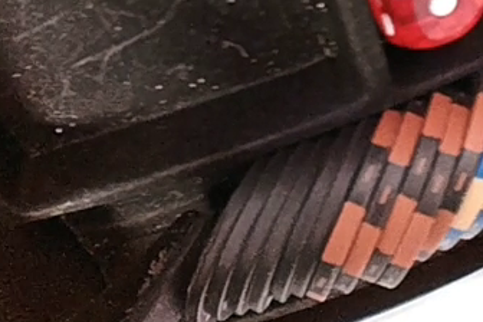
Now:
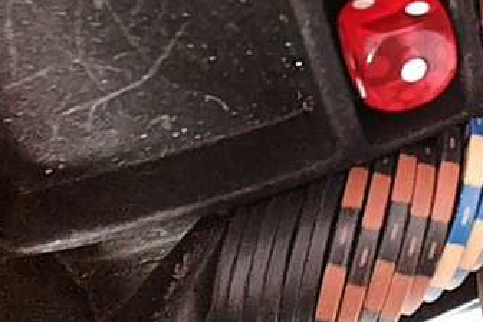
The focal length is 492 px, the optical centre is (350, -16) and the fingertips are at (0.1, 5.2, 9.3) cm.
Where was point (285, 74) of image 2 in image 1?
[306, 16]
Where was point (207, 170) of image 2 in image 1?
[226, 120]
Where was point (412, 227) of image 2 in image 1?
[439, 165]
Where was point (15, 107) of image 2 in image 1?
[23, 60]
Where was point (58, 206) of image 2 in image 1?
[69, 166]
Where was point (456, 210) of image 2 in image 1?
out of view
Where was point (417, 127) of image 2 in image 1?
[446, 68]
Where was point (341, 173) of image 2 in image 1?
[370, 117]
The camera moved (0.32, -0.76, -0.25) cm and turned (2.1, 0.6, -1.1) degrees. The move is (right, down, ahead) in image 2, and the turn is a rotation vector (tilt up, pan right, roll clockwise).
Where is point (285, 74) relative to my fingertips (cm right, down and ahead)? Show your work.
Same point in image 1: (306, 16)
Lens distortion: small
With the camera's turn undone = (306, 16) rotated by (-2.1, -0.6, 1.1) degrees = (300, 33)
Disparity in y = 33 − 74 = -41 px
Pixels from centre = 33 − (-16) = 49 px
Depth = (focal length × move down − pixels from centre × move ahead) ÷ disparity = (492 × (-0.76) − 49 × (-0.25)) ÷ (-41) = (-373.92 − (-12.25)) ÷ (-41) = -361.67 ÷ (-41) = 8.8 cm
Right of the camera = (x − centre x) × depth ÷ focal length = (285 − 350) × 8.8 ÷ 492 = -1.2 cm
Down from the camera = (y − centre y) × depth ÷ focal length = (74 − (-16)) × 8.8 ÷ 492 = 1.6 cm
From the fingertips = (right, down, depth) − fingertips = (-1.2, 1.6, 8.8) − (0.1, 5.2, 9.3) = (-1.3, -3.6, -0.5) cm
Would the fingertips close on that exact spot? no
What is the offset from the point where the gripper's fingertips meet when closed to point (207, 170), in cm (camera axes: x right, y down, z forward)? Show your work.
Same point in image 1: (226, 120)
Lens distortion: too large to triangulate
Depth ≈ 8.4 cm
Right of the camera ≈ -2.6 cm
Down from the camera ≈ 3.4 cm
From the fingertips = (right, down, depth) − fingertips = (-2.6, 3.4, 8.4) − (0.1, 5.2, 9.3) = (-2.7, -1.8, -0.9) cm
Would the fingertips close on that exact spot? no
